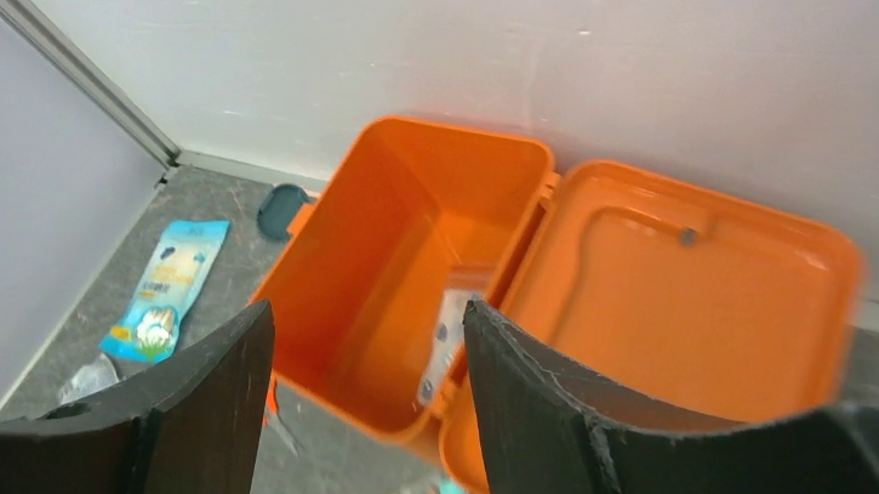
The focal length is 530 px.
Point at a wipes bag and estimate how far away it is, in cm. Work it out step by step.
Pixel: (142, 338)
Opposite edges: (130, 358), (208, 222)
Size in the image = sqrt((208 - 130)**2 + (358 - 222)**2) = 157 px
Physical size ~ 17.4 cm
Depth = focal length * physical size / size in the image = 530 * 17.4 / 157 = 58.7 cm
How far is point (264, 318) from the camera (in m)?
0.134
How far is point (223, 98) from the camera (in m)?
0.559
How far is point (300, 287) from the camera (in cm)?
39.9
